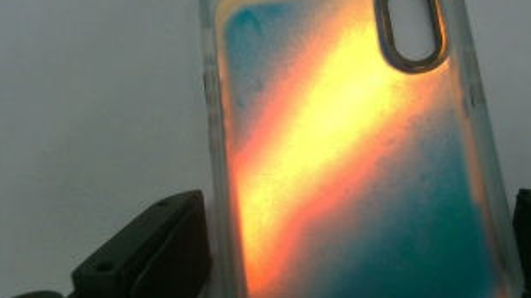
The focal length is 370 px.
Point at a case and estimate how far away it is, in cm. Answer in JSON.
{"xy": [361, 212], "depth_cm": 8.6}
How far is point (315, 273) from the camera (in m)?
0.083
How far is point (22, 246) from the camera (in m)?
0.103
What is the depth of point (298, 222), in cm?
8.6
